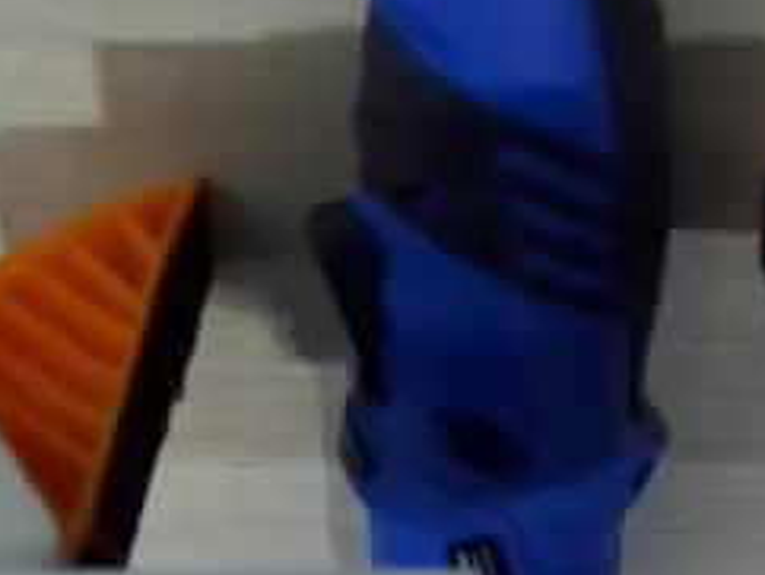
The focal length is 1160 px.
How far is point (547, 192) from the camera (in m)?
0.159
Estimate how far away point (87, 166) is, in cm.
19.6
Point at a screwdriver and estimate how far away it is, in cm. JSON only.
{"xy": [480, 71], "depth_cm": 15.1}
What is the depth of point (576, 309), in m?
0.171
